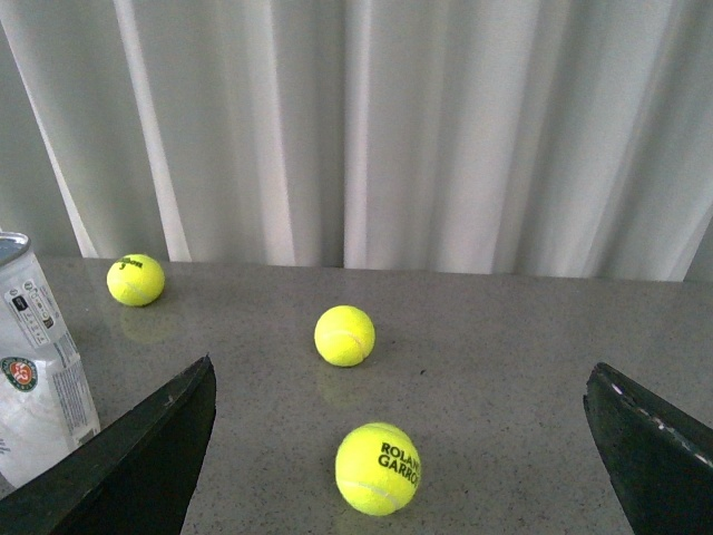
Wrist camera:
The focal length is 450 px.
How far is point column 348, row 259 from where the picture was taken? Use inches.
around 28 inches
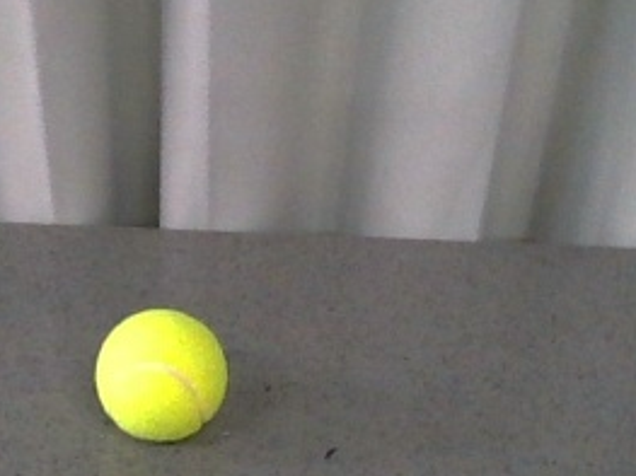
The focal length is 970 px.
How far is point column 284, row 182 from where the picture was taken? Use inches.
around 28 inches
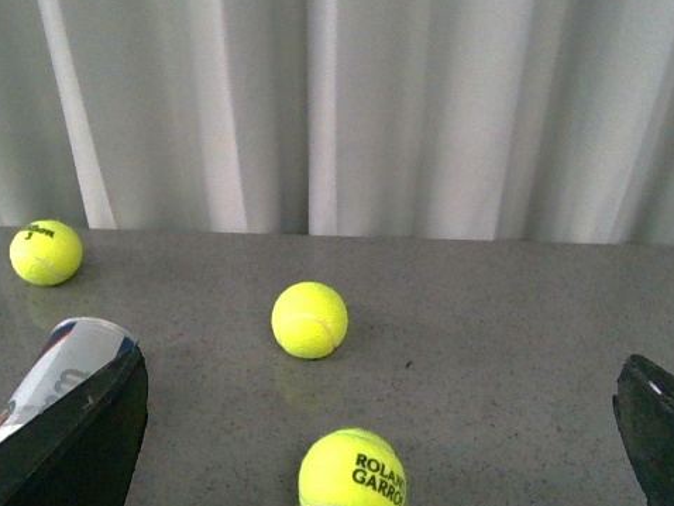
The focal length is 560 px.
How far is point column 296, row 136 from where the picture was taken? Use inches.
around 27 inches
